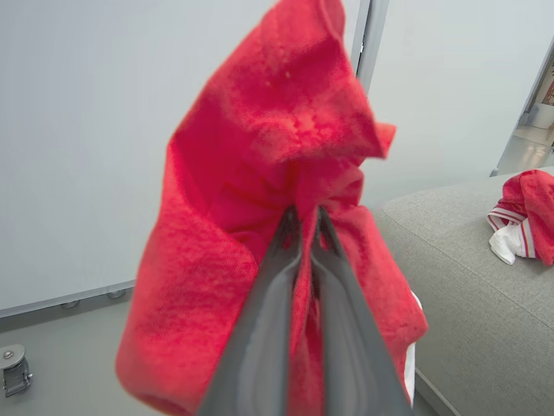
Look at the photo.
camera to the surface at [422, 85] longer than camera to the surface at [528, 82]? Nope
Looking at this photo, what's the depth of the surface at [460, 335] in centimeters? 41.3 cm
The surface at [118, 79] — depth in centimeters? 47.6 cm
What's the distance from my viewpoint to the surface at [538, 48] in centimeters? 99.6 cm
Range to the surface at [64, 236] in centimeters? 56.0 cm
how about the surface at [488, 235], is it farther than 60 cm from the camera Nope
